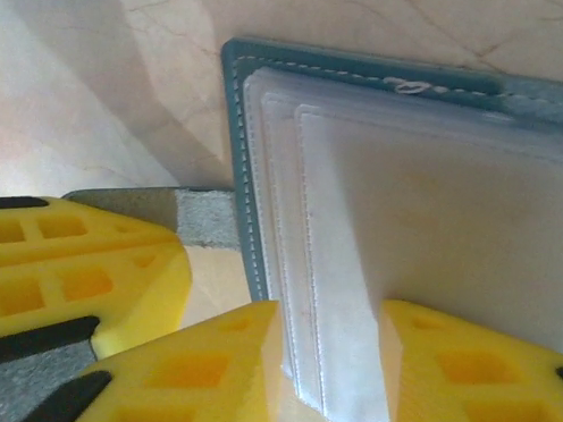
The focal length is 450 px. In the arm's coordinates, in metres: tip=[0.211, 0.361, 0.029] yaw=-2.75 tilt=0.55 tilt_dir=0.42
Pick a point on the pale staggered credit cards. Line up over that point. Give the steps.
Pale staggered credit cards: pixel (454, 221)
Going straight down, the gripper lands at: (345, 303)
Gap right in the image ≈ 0.021 m
Gap up in the image ≈ 0.029 m
Image right, in the arm's axes = (cos(yaw), sin(yaw)) = (cos(-2.75), sin(-2.75)) = (-0.924, -0.382)
Image up, in the arm's axes = (-sin(yaw), cos(yaw)) = (0.382, -0.924)
Move = gap right × image right + gap up × image up = 0.021 × (-0.924, -0.382) + 0.029 × (0.382, -0.924) = (-0.008, -0.035) m
Target = tip + move = (0.211, 0.361) + (-0.008, -0.035) = (0.203, 0.326) m
Distance to move = √((-0.008)² + (-0.035)²) = 0.036 m
Already lined up (within 0.02 m)? 0.036 ≥ 0.02, so no
